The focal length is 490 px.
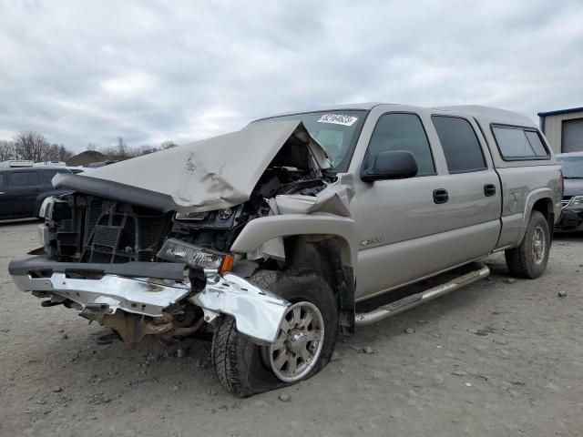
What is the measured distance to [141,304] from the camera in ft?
8.66

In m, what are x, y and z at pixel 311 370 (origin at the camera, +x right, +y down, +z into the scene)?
(0.13, 0.99, 3.20)

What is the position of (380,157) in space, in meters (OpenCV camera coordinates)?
(0.62, -0.42, 3.45)

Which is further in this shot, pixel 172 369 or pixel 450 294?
pixel 450 294

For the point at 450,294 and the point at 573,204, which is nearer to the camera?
the point at 450,294

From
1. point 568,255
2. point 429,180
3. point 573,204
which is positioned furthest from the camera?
point 573,204

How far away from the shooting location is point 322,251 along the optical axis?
3.37 m

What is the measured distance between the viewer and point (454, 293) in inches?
215

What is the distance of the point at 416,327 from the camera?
431cm

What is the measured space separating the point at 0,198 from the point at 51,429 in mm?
12732

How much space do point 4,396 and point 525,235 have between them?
5.30m

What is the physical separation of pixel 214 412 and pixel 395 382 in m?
1.18

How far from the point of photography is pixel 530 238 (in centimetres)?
577

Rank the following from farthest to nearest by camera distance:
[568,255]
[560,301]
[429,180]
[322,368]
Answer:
[568,255], [560,301], [429,180], [322,368]

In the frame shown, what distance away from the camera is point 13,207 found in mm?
13625

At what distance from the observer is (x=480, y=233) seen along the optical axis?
4.79 m

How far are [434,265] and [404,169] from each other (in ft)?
4.18

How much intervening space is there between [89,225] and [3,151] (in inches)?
2193

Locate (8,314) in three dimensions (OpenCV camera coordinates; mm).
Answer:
(-2750, 934, 4793)

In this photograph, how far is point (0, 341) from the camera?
4043 mm

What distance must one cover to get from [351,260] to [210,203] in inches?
42.9

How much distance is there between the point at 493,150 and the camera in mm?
5195
